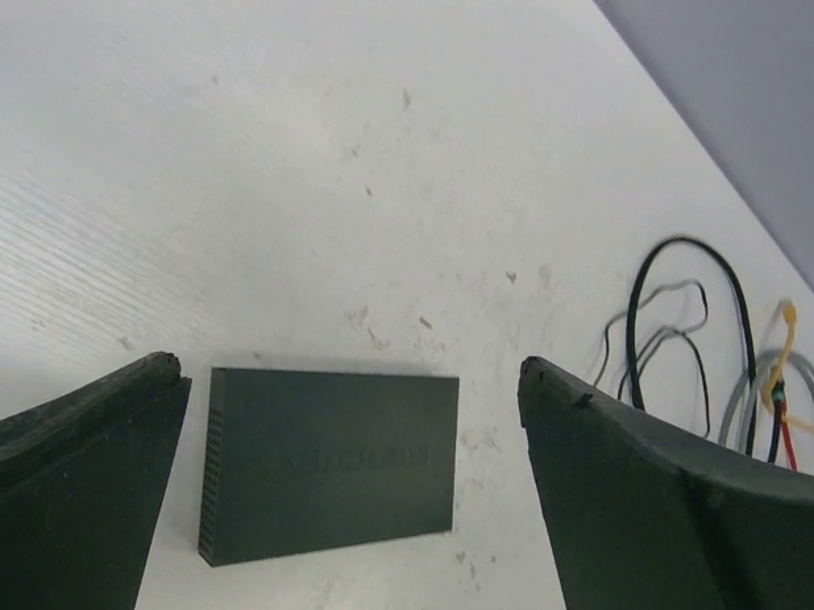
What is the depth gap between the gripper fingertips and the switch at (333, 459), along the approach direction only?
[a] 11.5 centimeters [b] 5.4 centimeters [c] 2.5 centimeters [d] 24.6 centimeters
[b] 5.4 centimeters
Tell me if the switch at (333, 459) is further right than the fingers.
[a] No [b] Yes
[a] No
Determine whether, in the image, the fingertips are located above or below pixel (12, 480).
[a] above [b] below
[a] above
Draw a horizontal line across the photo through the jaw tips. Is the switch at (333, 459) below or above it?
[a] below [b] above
[a] below
